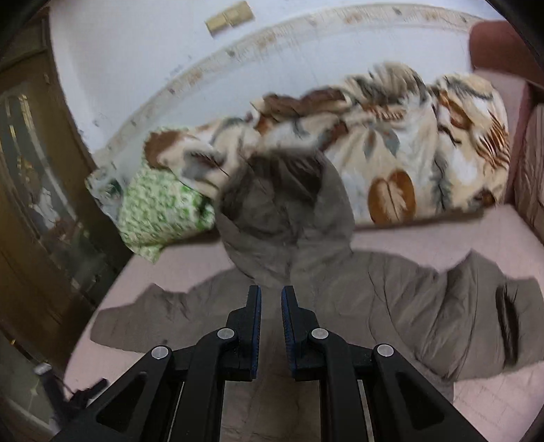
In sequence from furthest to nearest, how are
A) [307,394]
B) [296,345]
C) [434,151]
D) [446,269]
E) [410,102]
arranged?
[410,102]
[434,151]
[446,269]
[307,394]
[296,345]

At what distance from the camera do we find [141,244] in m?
0.644

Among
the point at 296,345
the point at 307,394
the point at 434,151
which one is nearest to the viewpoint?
the point at 296,345

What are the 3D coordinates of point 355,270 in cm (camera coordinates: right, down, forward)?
(14.0, 8.2, 33.6)

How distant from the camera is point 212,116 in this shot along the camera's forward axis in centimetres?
71.9

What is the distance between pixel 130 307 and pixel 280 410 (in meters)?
0.433

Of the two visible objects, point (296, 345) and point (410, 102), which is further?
point (410, 102)

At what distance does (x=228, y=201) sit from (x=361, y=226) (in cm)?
29.3

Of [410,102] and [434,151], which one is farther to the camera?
[410,102]

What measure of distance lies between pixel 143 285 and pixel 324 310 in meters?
0.542

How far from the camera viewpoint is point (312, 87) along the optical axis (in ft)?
1.946

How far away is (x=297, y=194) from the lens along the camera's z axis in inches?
15.78

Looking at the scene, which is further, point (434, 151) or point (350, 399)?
point (434, 151)

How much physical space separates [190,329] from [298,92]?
72.3cm

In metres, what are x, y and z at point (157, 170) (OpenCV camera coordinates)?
(-0.353, -0.162, 0.586)

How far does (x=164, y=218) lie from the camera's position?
519 mm

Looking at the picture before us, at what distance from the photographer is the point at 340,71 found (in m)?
0.540

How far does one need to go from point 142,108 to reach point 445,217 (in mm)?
1162

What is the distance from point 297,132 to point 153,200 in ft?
1.379

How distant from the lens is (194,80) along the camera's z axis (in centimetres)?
64.5

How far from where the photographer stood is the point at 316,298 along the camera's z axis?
325mm

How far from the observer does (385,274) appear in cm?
30.2

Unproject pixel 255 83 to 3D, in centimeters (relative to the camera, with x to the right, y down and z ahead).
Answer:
(-5.2, -46.9, 62.4)
